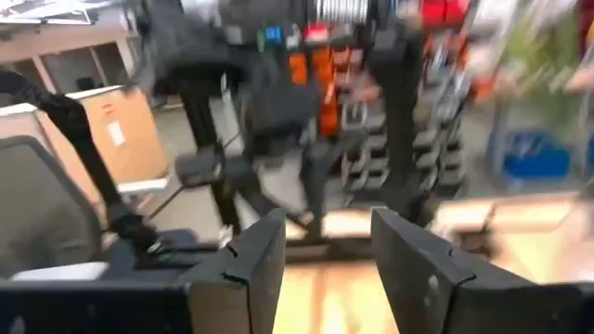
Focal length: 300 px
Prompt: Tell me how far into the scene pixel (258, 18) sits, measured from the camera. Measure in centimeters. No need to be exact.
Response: About 28 cm

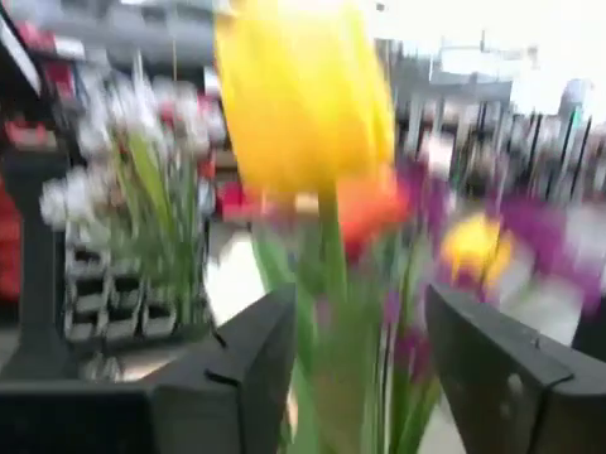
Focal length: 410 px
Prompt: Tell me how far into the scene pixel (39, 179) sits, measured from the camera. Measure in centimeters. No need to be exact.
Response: About 46 cm

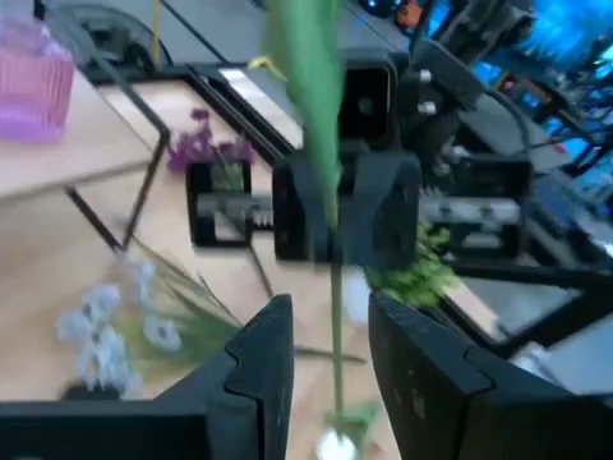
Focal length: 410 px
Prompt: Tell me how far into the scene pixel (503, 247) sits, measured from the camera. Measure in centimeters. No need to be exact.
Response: About 23 cm

